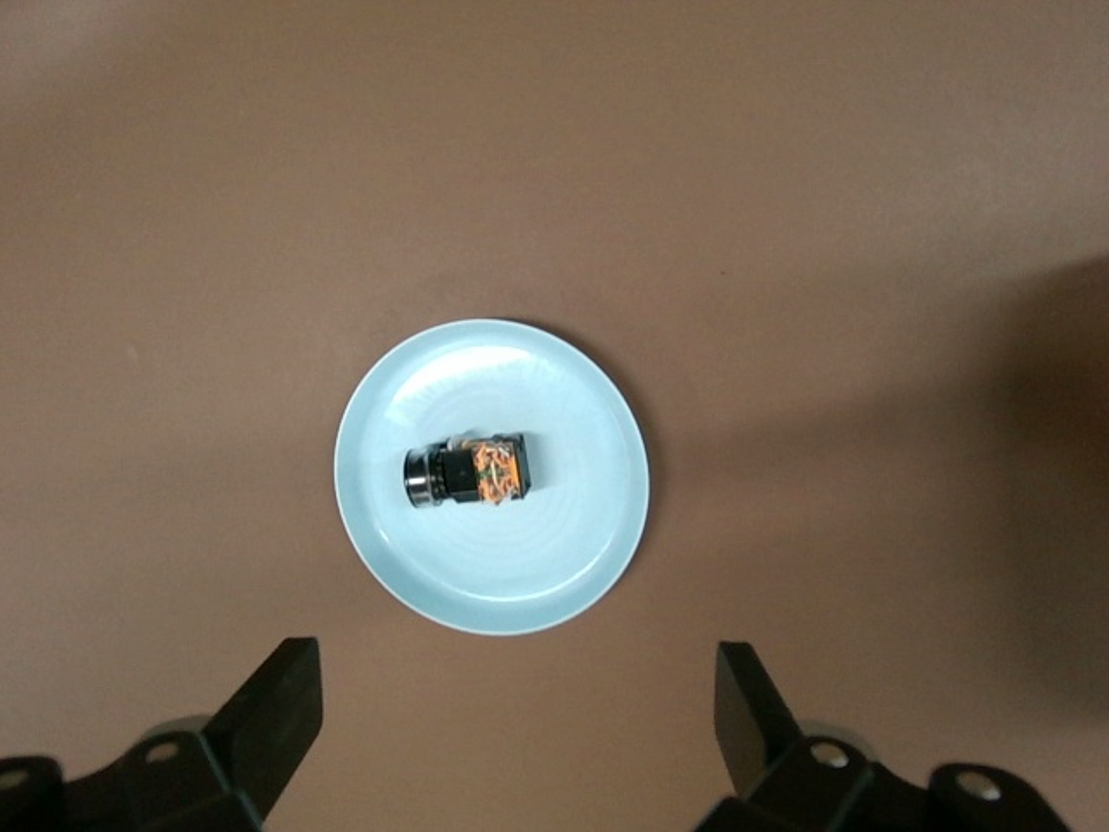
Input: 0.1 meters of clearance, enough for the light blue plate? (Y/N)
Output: N
